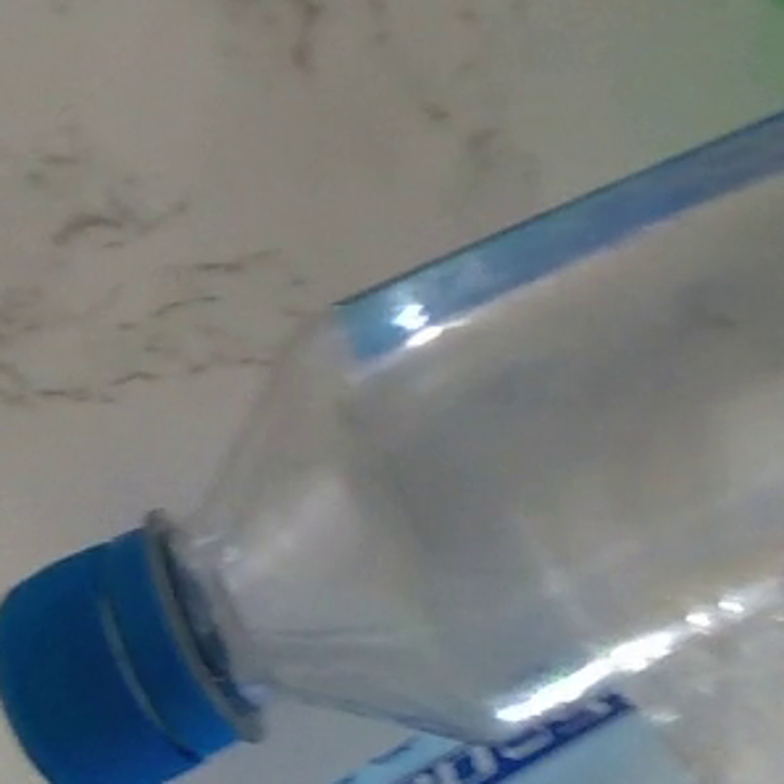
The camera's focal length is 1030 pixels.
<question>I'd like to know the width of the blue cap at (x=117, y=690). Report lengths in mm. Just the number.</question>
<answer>25</answer>
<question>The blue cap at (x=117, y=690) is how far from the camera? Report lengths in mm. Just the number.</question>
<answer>116</answer>
